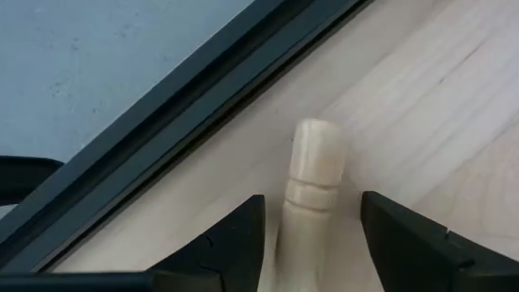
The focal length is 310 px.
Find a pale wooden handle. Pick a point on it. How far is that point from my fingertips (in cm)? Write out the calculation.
Where the fingertips would meet: at (311, 203), depth ≈ 11.0 cm
Pale wooden handle: at (320, 143), depth ≈ 9.4 cm
Forward = object depth − fingertip depth = 9.4 − 11.0 = -1.6 cm
Right of the fingertips ≈ 0.1 cm
Down from the fingertips ≈ -2.1 cm
Straight-line distance = √(forward² + right² + down²) = √((-1.6)² + 0.1² + (-2.1)²) = 2.6 cm
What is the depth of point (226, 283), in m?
0.06
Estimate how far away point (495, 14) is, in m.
0.10
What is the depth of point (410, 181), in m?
0.10
